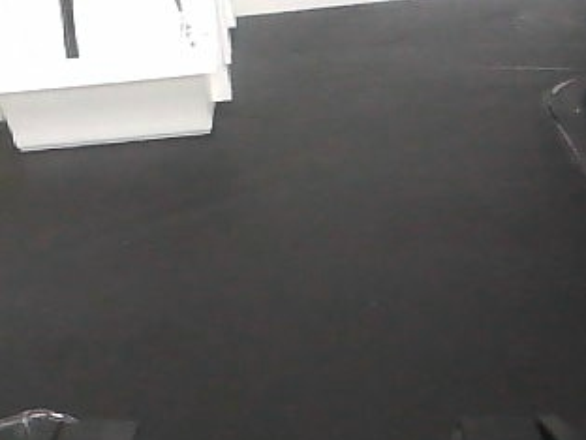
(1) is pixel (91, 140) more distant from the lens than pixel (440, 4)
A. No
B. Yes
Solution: A
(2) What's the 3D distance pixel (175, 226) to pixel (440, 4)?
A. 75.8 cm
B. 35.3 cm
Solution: B
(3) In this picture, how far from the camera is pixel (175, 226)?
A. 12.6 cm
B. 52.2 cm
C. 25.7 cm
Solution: B
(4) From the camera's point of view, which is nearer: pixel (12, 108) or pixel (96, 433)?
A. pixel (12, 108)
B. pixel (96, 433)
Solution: B
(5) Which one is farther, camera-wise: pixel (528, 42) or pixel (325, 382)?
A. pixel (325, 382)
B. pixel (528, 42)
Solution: B
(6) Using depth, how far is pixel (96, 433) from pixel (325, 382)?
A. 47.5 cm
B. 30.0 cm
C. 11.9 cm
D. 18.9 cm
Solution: B
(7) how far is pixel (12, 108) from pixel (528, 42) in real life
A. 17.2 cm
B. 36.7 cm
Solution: B
